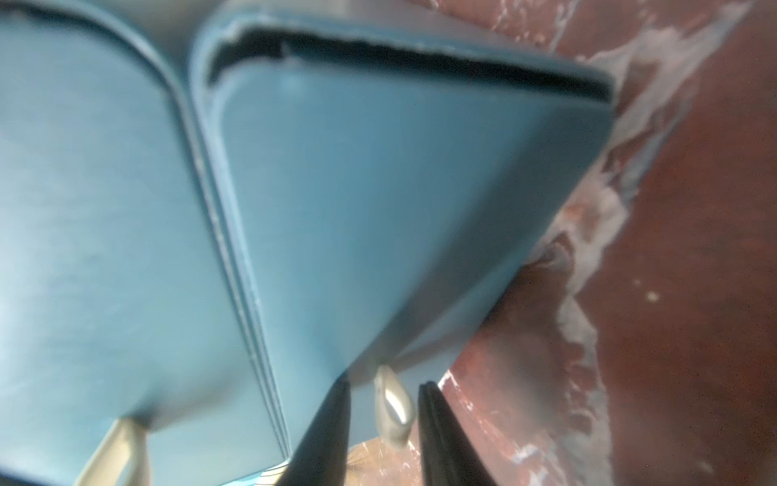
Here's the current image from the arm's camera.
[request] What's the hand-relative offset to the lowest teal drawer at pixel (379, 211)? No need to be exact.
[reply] You'd move 0.00 m left, 0.07 m up and 0.01 m back.
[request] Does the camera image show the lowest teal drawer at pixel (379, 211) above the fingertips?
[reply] Yes.
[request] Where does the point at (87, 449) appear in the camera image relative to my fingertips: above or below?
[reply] In the camera image, the point at (87, 449) is below the fingertips.
